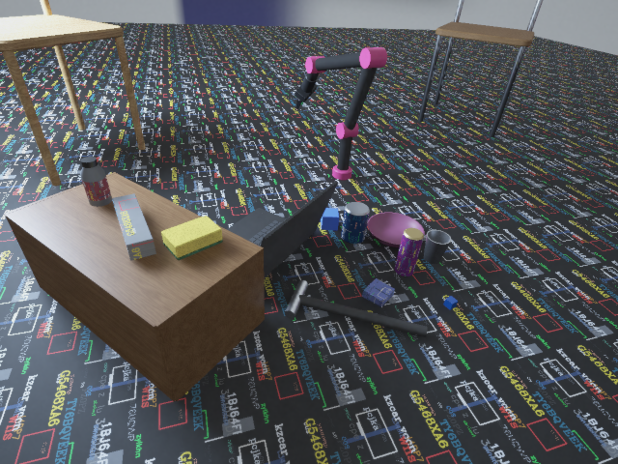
* **the hammer at (349, 312) distance from viewpoint:** 898 mm
* **the can at (354, 222) camera range:** 1105 mm
* **camera depth of the sponge at (192, 237):** 729 mm
* **depth of the box at (133, 227):** 736 mm
* **the spot at (299, 225) vs the spot at (126, 270) nearer:** the spot at (126, 270)
* **the spot at (335, 87) minus the spot at (296, 289) depth:** 1640 mm
* **range to the spot at (546, 210):** 1392 mm
